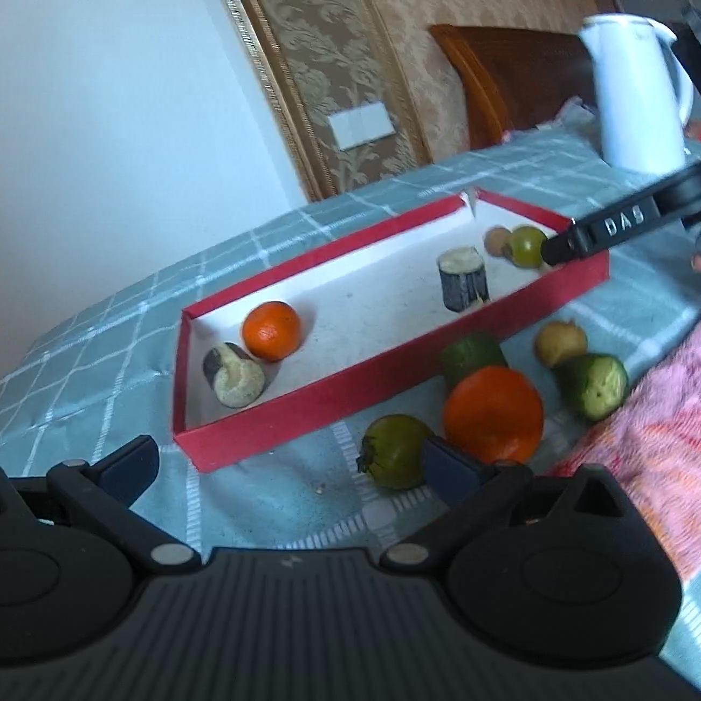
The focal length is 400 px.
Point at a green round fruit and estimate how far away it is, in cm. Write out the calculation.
Location: (392, 441)
Edges: (386, 487), (401, 414)
Apparent span = sqrt((401 - 386)^2 + (487 - 414)^2) = 75 px
Physical span: about 3.2 cm
Distance = focal length * physical span / apparent span = 400 * 3.2 / 75 = 17.1 cm
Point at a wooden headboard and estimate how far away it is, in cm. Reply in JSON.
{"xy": [518, 76], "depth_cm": 97.5}
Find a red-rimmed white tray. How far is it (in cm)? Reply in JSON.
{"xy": [365, 295], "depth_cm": 32.5}
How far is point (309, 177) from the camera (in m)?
0.855
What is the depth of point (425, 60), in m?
0.938
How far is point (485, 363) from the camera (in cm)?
17.0
